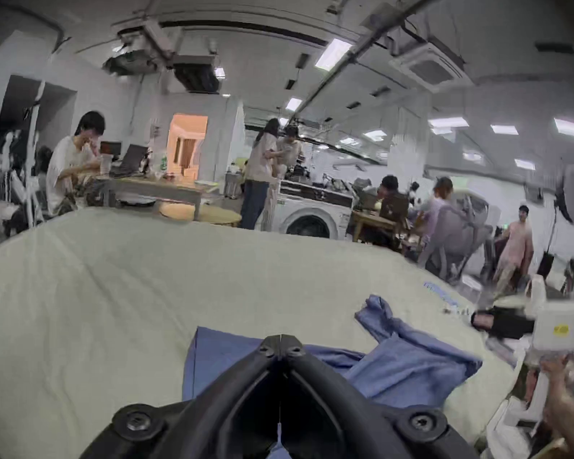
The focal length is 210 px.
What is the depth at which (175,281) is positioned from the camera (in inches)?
17.31

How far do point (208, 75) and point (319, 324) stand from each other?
19.090 ft

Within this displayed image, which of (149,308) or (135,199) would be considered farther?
(135,199)

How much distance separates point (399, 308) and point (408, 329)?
5.59 inches

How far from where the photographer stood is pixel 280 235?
111.5cm

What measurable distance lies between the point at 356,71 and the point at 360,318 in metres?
7.830

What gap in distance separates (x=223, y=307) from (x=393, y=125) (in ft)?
26.027

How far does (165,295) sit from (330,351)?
0.358 metres

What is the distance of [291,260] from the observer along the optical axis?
0.769m

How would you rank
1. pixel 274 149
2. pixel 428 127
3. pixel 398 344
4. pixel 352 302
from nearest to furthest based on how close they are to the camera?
pixel 398 344 → pixel 352 302 → pixel 274 149 → pixel 428 127

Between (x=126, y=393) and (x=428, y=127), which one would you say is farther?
(x=428, y=127)

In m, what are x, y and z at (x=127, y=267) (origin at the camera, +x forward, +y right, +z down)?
(0.422, -0.413, 0.092)

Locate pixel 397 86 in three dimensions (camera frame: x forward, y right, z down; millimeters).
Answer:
(5480, 3891, -5096)

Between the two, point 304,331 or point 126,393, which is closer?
point 126,393

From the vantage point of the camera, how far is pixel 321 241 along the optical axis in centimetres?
116.7

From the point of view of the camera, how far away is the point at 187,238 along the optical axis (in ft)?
2.448

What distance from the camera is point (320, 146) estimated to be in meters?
7.821

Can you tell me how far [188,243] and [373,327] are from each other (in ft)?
2.165

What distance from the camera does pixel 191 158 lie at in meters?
5.482

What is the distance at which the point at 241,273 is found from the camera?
0.575 metres

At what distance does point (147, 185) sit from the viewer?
93.9 cm

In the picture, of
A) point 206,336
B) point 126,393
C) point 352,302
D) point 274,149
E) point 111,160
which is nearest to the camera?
point 126,393

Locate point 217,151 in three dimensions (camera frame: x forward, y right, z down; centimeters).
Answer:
(556.8, -201.8, -232.9)
